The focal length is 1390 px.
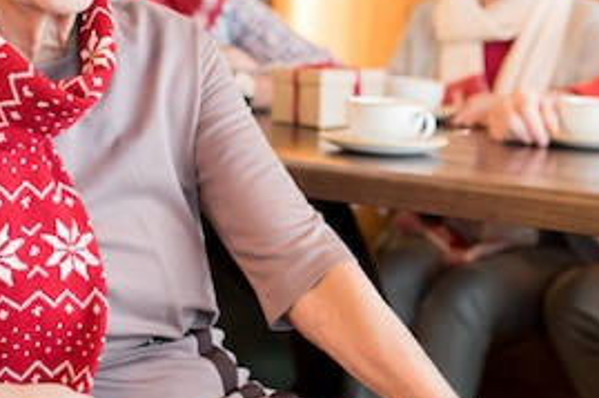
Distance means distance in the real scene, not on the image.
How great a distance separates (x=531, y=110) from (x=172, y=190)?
77 centimetres

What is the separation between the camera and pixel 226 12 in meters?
2.84

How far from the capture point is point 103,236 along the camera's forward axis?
1432mm

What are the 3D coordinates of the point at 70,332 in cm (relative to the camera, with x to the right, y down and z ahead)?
(-22, 13, 139)

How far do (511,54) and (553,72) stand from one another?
0.11m

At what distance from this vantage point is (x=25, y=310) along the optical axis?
4.50 feet

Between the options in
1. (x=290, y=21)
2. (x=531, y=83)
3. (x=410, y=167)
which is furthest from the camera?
(x=290, y=21)

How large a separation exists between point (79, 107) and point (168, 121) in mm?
125

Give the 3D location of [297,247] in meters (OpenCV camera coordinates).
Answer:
(0.00, 0.05, 1.44)

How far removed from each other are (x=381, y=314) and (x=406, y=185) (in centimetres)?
37

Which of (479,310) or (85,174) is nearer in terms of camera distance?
(85,174)

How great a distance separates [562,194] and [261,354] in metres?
0.76

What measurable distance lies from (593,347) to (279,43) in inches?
37.9

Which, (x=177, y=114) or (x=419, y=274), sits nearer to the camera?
(x=177, y=114)

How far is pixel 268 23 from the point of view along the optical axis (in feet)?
9.39

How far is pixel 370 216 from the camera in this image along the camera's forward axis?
302 centimetres

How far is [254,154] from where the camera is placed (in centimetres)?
148

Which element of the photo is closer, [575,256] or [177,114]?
[177,114]

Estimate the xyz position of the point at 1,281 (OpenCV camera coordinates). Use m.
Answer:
(-0.29, 0.08, 1.36)

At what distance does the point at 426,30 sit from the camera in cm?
326

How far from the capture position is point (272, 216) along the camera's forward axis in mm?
1454

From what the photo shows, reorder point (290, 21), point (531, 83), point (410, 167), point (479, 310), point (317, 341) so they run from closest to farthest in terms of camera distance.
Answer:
point (317, 341) → point (410, 167) → point (479, 310) → point (531, 83) → point (290, 21)

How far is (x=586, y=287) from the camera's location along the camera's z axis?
7.47ft
